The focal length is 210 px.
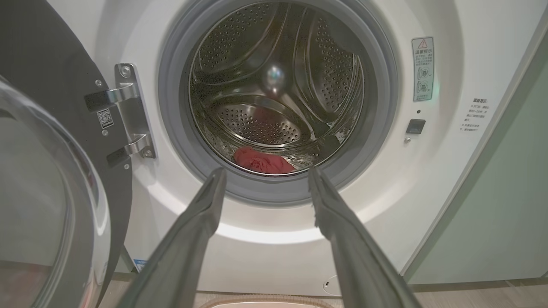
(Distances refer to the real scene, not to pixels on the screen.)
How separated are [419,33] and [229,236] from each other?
434 mm

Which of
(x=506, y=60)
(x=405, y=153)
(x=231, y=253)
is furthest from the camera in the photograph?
(x=231, y=253)

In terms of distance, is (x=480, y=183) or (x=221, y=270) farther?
(x=221, y=270)

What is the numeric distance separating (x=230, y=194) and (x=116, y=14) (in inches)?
11.47

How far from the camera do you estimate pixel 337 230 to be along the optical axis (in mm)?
78

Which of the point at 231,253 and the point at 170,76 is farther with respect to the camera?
the point at 231,253

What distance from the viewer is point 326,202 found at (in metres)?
0.09

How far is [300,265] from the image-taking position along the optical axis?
44.8 centimetres

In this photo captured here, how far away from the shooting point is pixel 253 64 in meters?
0.62

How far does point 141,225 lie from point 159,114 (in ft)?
0.77

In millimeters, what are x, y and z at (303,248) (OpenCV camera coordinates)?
(60, 201, 418)

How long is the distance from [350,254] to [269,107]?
65.2cm

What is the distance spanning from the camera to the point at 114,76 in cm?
26.9

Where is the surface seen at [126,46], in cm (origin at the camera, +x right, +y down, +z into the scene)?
(-18.1, -12.5, 25.6)

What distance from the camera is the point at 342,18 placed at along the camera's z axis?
0.783ft

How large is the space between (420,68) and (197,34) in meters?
0.28

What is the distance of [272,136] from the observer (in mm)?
735

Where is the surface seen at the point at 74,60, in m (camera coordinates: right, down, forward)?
(-0.199, -0.087, 0.203)

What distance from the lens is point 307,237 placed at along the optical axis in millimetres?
410

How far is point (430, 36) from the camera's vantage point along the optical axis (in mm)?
247

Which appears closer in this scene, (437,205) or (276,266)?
(437,205)

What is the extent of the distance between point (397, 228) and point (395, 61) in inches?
11.65

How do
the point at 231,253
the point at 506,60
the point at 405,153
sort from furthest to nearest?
the point at 231,253, the point at 405,153, the point at 506,60
